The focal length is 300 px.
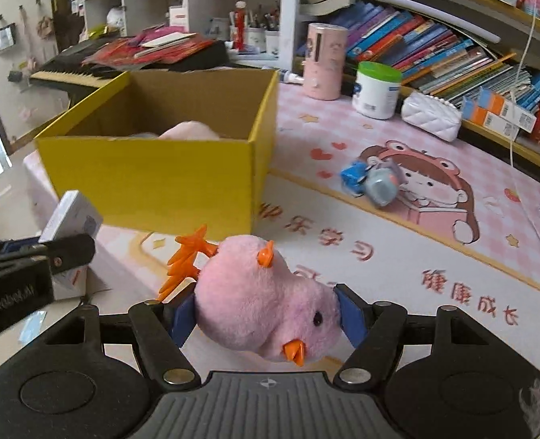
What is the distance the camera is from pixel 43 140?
238mm

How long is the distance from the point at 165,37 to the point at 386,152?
2.496 feet

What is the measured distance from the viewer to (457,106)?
22.46 inches

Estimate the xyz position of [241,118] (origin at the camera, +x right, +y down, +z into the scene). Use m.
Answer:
(-0.043, -0.152, 0.432)

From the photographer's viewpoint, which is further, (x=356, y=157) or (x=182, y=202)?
(x=356, y=157)

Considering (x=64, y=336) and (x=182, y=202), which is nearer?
(x=64, y=336)

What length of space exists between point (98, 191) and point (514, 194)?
0.645m

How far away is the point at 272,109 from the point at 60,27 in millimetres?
2603

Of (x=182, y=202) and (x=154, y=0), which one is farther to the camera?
(x=154, y=0)

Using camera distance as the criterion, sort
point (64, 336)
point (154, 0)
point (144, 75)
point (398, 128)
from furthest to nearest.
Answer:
point (154, 0) > point (398, 128) > point (144, 75) > point (64, 336)

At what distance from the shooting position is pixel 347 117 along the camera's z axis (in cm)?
55.5

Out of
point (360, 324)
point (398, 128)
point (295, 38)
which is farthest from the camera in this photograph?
point (295, 38)

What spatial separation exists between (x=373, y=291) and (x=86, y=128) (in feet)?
1.279

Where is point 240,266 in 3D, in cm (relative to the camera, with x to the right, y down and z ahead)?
(-1.1, 1.8, 11.5)

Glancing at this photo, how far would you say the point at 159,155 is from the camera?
0.784 feet

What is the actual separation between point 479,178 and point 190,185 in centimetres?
48.2

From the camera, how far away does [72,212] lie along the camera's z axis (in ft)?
0.503

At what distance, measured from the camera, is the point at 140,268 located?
27.9cm

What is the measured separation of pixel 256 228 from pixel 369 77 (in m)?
0.396

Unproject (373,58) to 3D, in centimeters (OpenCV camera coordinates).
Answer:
(25.0, -38.9, 61.8)

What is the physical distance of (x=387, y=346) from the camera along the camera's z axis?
68mm

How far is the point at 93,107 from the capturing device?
1.077ft

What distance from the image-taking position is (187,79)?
1.299ft
